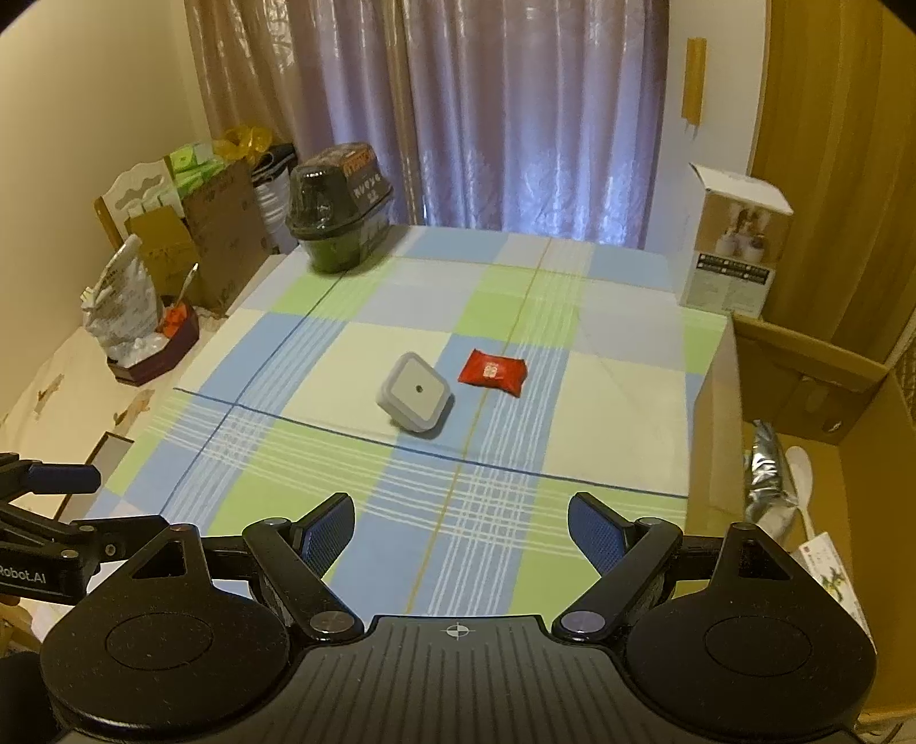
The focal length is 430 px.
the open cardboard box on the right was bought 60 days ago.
Input: Would a ruler show the thing at column 417, row 398 as wider than 3 cm? Return JSON.
Output: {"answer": true}
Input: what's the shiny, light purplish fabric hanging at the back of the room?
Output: it's a curtain.
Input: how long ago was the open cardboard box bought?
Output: 60 days ago
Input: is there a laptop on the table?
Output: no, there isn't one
Input: Estimate how far from the lens the worktop at column 619, row 401 is. (Unit: cm) Return JSON.
Output: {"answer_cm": 44.1}
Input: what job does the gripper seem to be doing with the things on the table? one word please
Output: tidying
